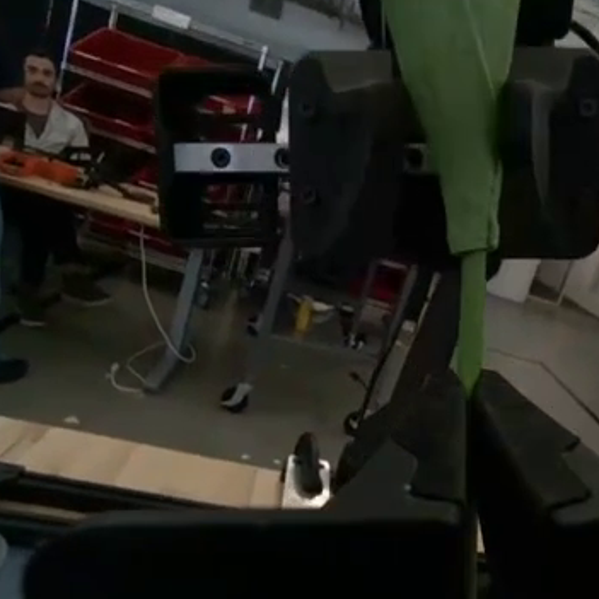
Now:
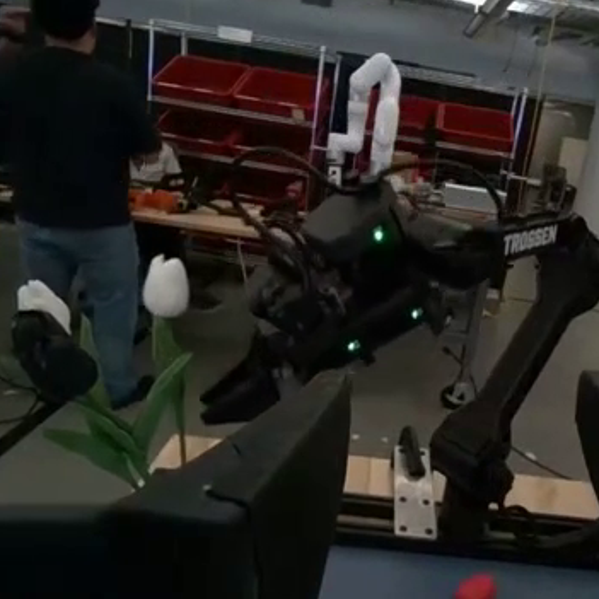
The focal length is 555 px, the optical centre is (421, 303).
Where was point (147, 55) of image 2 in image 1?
[68, 22]
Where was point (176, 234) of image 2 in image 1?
[72, 217]
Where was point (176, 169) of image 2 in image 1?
[83, 144]
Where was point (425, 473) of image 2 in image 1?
[323, 490]
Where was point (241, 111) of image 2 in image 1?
hidden
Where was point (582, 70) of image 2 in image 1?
hidden
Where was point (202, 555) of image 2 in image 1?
on the gripper
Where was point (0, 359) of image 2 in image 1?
out of view
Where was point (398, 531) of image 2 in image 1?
hidden
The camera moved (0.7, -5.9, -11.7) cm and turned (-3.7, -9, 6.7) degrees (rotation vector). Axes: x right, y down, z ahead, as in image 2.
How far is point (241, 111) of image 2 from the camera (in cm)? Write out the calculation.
Same point in image 1: hidden, so can't triangulate
Depth ≈ 358.3 cm
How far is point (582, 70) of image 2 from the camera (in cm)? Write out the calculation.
Same point in image 1: hidden, so can't triangulate
Depth ≈ 520.4 cm
